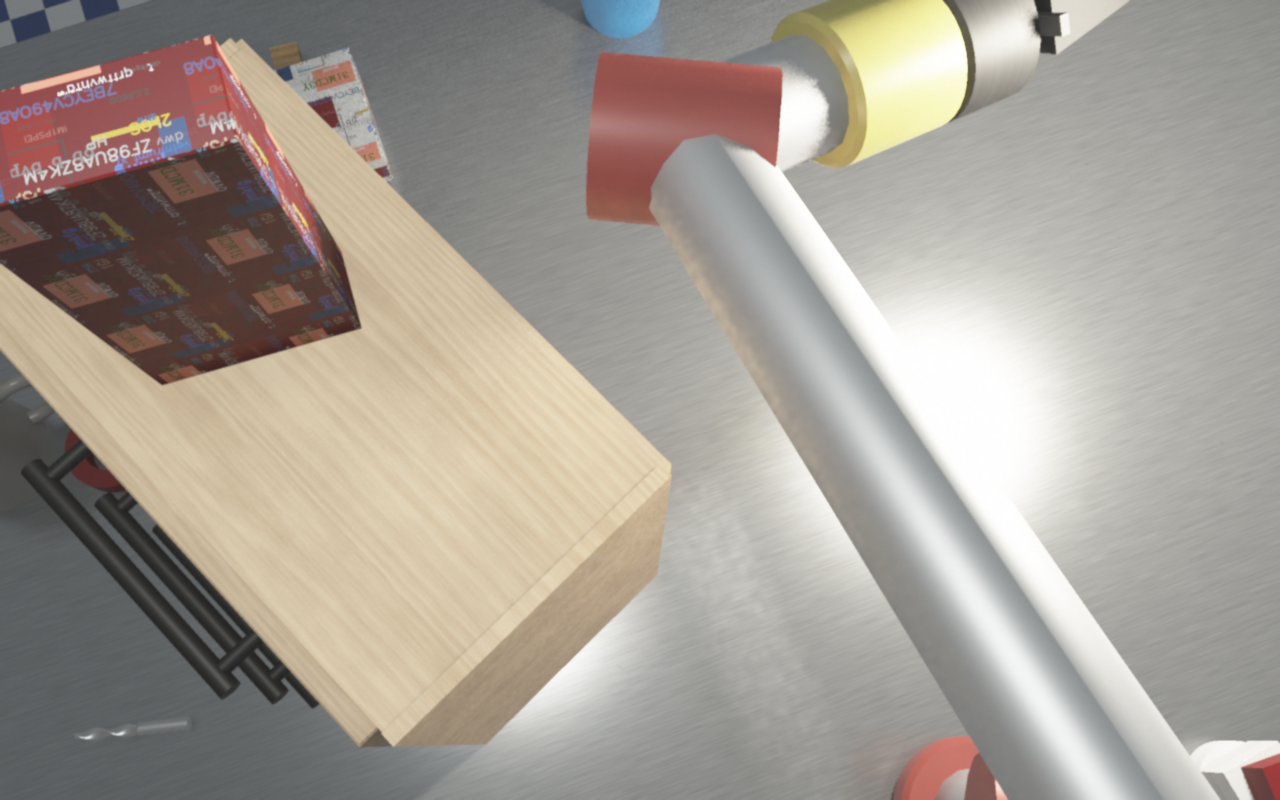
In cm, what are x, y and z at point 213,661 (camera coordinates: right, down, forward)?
(-19.0, 11.7, 59.2)

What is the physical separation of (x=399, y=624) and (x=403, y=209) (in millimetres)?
186

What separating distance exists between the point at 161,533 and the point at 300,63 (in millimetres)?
373

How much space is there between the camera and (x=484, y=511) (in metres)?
0.566

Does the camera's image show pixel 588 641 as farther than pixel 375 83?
No

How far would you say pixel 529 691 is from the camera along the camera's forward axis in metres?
0.832

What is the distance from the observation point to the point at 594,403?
0.578 m

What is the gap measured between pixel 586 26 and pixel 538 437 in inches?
21.08

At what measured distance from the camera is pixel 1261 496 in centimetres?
92.8

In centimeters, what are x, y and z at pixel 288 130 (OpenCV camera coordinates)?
(-16.1, -12.4, 61.0)

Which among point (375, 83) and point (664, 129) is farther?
point (375, 83)

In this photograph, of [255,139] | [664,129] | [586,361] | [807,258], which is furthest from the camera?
[586,361]

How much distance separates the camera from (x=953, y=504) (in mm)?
443

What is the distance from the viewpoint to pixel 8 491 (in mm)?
894

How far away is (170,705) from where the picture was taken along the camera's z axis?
88.9cm

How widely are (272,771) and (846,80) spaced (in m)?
0.591

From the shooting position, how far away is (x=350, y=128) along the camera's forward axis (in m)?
0.950
